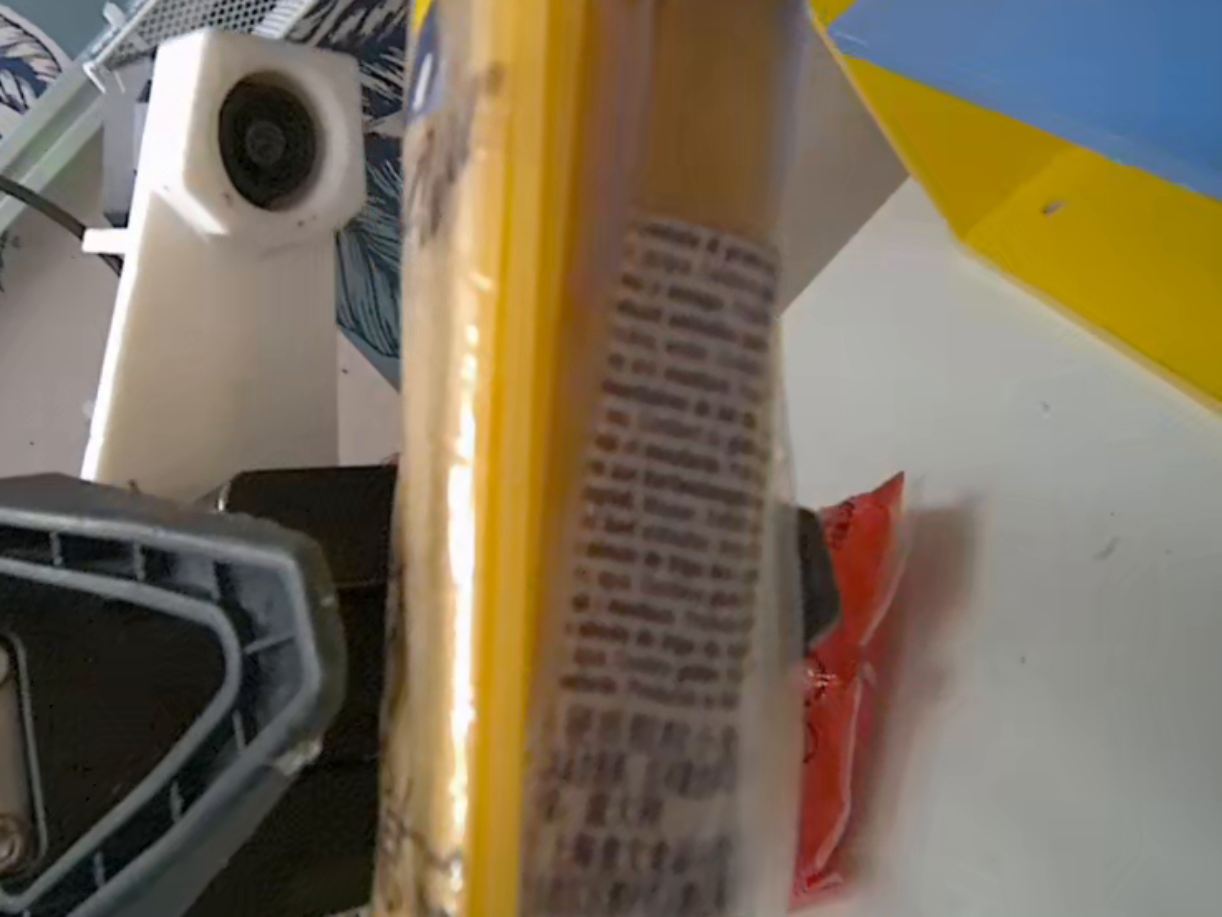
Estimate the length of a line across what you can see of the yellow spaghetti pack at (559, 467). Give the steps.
Physical span: about 2.8 cm
Opposite edges: (403, 461), (776, 477)
Span in pixels = sqrt((776 - 403)^2 + (477 - 461)^2) = 373 px
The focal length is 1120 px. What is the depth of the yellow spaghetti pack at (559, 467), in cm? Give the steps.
Depth = focal length * physical span / span in pixels = 1120 * 2.8 / 373 = 8.4 cm
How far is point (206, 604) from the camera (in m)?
0.116
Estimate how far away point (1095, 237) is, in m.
0.517
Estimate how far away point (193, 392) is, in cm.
19.3
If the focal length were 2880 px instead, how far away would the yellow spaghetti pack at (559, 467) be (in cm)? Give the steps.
Depth = focal length * physical span / span in pixels = 2880 * 2.8 / 373 = 21.6 cm
